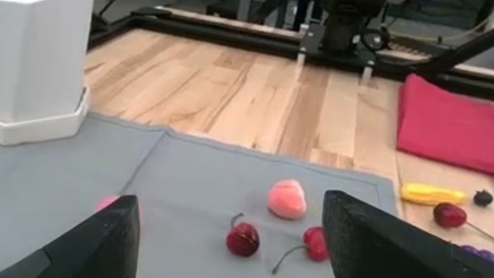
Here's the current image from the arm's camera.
Does dragging the white pot at pixel (17,38) rightward take it away from the middle of the image? -> No.
If a pan meant to centre the white pot at pixel (17,38) went the wrong way, which edge of the view would the white pot at pixel (17,38) drift toward, right or left? -> Left.
